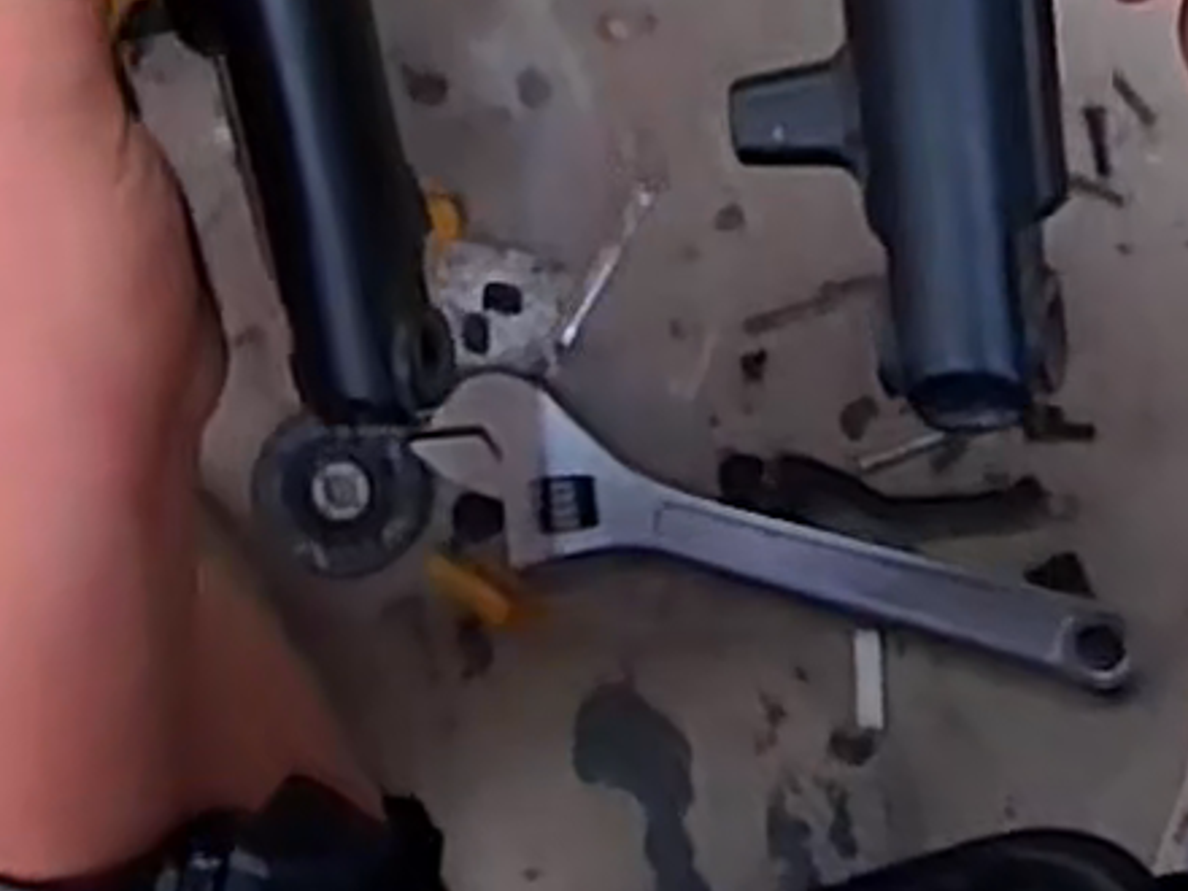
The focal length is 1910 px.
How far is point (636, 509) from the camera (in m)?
0.91
